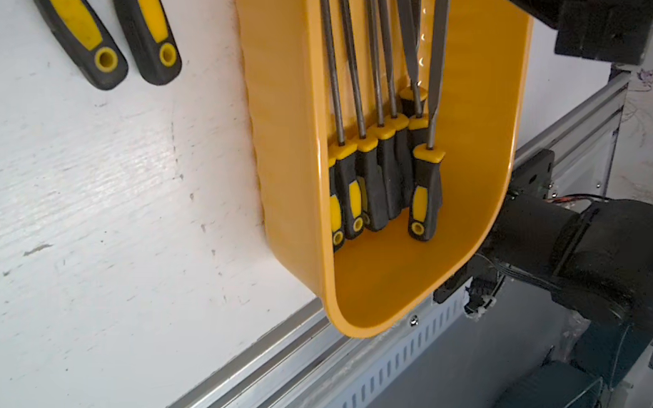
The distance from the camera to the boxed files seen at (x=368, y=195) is 0.30 m.
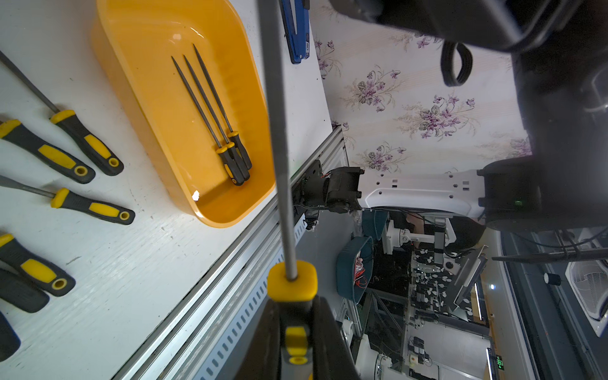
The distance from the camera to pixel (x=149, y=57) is 0.24 m.
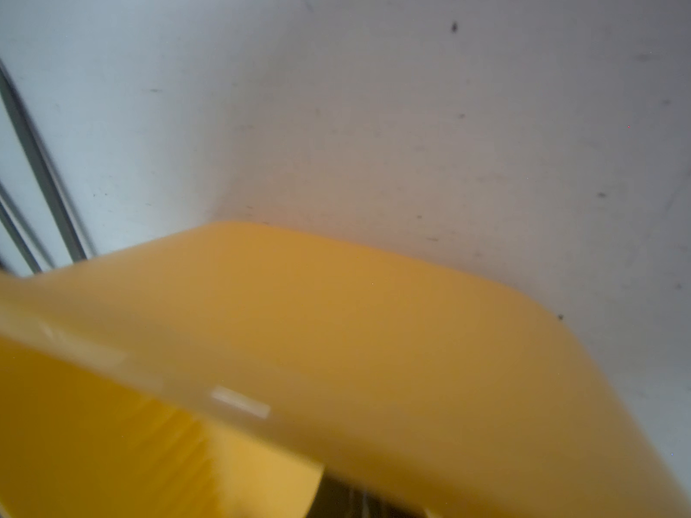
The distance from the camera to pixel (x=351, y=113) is 0.08 m.
